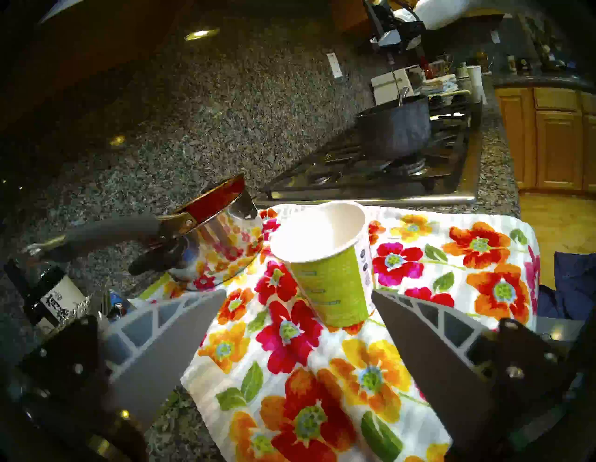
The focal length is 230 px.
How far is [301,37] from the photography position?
78.5 cm

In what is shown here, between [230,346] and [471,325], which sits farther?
[230,346]

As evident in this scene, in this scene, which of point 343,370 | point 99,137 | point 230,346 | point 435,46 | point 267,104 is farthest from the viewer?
point 435,46

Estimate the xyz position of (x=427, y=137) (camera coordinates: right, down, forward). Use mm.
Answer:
(237, -172, 385)

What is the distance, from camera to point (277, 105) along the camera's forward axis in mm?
737

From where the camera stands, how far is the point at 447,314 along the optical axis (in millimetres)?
73

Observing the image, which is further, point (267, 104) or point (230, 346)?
point (267, 104)

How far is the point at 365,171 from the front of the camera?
47.1 centimetres

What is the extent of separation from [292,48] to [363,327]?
955 mm

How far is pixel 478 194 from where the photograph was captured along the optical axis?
0.29 m

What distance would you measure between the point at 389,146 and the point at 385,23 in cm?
24.9

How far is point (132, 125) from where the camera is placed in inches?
17.54

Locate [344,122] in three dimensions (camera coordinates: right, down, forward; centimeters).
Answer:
(21.9, -50.5, 101.2)

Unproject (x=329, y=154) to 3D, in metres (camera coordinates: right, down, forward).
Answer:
(0.102, -0.242, 0.696)

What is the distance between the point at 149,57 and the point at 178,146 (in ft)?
0.76

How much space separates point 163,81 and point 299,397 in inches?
26.41

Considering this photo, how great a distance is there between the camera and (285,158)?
0.78m

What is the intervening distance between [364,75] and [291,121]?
68.3 cm

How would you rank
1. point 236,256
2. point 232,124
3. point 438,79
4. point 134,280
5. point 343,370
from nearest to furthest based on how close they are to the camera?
1. point 343,370
2. point 236,256
3. point 134,280
4. point 232,124
5. point 438,79

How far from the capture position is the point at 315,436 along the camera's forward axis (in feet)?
0.45

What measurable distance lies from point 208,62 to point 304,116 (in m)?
0.39

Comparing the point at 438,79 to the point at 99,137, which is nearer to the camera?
the point at 99,137

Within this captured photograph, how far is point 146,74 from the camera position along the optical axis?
1.467 feet
